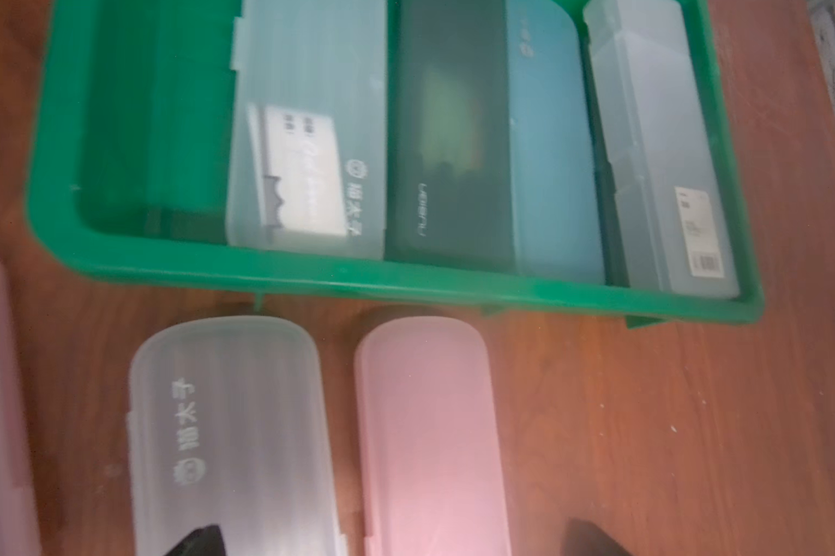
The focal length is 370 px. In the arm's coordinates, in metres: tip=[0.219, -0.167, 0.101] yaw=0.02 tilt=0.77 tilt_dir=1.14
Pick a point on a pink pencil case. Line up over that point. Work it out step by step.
Pink pencil case: pixel (431, 468)
Where the gripper would land: (332, 485)
Gap right in the picture ≈ 0.050 m
Gap up in the picture ≈ 0.003 m
Picture right, in the arm's axes = (cos(yaw), sin(yaw)) = (cos(0.02), sin(0.02)) = (1.000, 0.020)
Picture up, in the arm's axes = (-sin(yaw), cos(yaw)) = (-0.020, 1.000)
Move = gap right × picture right + gap up × picture up = 0.050 × (1.000, 0.020) + 0.003 × (-0.020, 1.000) = (0.050, 0.004) m
Target = tip + move = (0.219, -0.167) + (0.050, 0.004) = (0.269, -0.163) m
Distance to move = √(0.050² + 0.004²) = 0.050 m
Lined up to begin with (within 0.02 m)? 0.050 ≥ 0.02, so no
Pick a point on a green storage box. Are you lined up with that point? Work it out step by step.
Green storage box: pixel (144, 223)
Where the gripper would land: (332, 485)
Gap right in the picture ≈ -0.085 m
Gap up in the picture ≈ 0.107 m
Picture right, in the arm's axes = (cos(yaw), sin(yaw)) = (cos(0.02), sin(0.02)) = (1.000, 0.020)
Picture up, in the arm's axes = (-sin(yaw), cos(yaw)) = (-0.020, 1.000)
Move = gap right × picture right + gap up × picture up = -0.085 × (1.000, 0.020) + 0.107 × (-0.020, 1.000) = (-0.087, 0.105) m
Target = tip + move = (0.219, -0.167) + (-0.087, 0.105) = (0.132, -0.062) m
Distance to move = √((-0.087)² + 0.105²) = 0.136 m
Lined up (within 0.02 m)? 0.136 ≥ 0.02, so no
